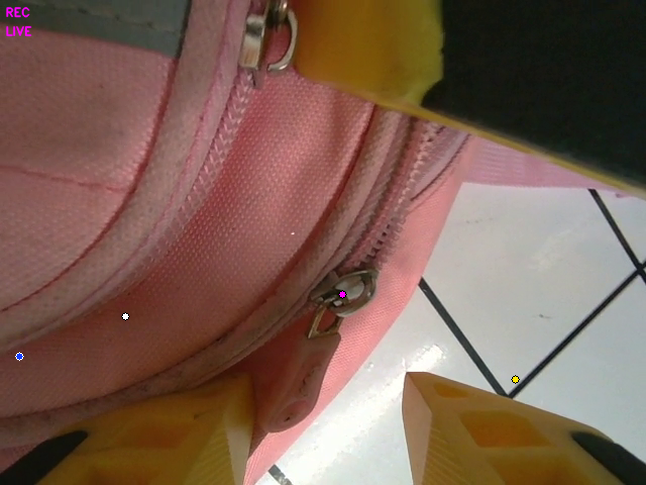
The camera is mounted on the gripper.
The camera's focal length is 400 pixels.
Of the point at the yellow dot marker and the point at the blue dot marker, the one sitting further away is the point at the yellow dot marker.
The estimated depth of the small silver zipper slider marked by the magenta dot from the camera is 8 cm.
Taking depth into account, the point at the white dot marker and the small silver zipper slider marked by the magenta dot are 4 cm apart.
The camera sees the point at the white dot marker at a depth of 7 cm.
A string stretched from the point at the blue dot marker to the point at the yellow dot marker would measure 19 cm.
